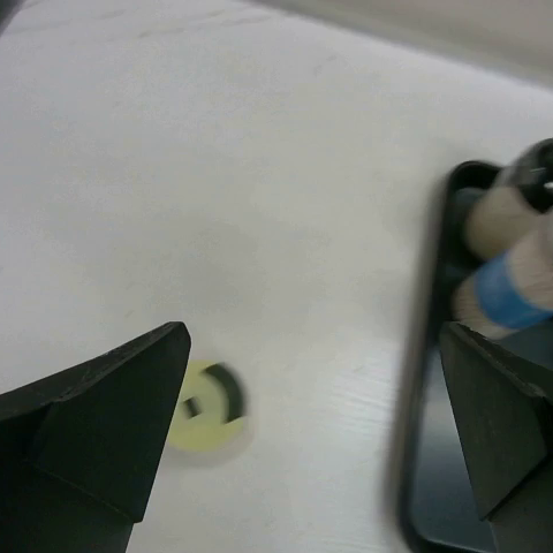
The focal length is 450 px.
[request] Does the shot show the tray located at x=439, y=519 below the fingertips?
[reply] Yes.
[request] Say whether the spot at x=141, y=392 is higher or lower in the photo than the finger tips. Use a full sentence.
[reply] In the photo, the spot at x=141, y=392 appears lower than the finger tips.
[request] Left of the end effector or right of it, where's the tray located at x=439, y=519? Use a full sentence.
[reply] Relative to my fingers, the tray located at x=439, y=519 is on my right.
